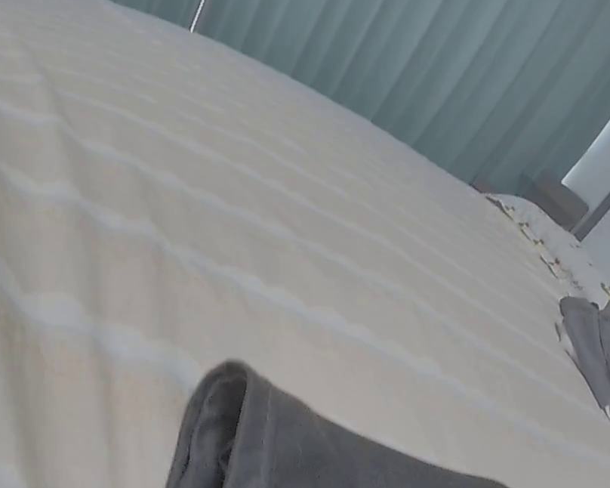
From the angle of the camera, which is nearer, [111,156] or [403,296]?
[111,156]

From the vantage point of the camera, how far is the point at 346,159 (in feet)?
2.001

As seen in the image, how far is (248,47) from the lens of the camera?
147.9cm

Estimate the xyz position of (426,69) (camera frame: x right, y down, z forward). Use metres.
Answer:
(0.504, -0.681, 1.585)

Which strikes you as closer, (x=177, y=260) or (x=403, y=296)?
(x=177, y=260)

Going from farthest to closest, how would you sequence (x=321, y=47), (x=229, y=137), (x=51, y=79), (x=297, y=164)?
1. (x=321, y=47)
2. (x=297, y=164)
3. (x=229, y=137)
4. (x=51, y=79)

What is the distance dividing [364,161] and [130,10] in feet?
2.788

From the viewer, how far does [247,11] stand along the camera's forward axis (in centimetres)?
141.4

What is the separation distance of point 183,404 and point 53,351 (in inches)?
2.03

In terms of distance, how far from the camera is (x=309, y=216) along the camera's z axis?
1.121 ft

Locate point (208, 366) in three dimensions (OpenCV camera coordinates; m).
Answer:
(-0.038, 0.050, 0.152)

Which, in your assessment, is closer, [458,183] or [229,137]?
[229,137]

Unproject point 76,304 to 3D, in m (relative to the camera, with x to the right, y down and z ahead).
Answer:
(-0.088, 0.022, 0.134)

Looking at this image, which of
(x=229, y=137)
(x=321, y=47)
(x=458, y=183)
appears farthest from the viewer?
(x=321, y=47)

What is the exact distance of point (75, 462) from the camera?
0.291ft

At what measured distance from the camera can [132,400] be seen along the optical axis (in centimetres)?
11.8

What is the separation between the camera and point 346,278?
0.290 metres

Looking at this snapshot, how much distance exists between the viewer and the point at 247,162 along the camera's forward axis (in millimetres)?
362

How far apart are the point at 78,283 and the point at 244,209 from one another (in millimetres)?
156

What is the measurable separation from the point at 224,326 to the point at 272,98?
24.03 inches

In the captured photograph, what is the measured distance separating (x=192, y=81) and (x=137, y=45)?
0.529 ft

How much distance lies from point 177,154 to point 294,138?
0.259m

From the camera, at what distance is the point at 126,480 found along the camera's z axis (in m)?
0.095
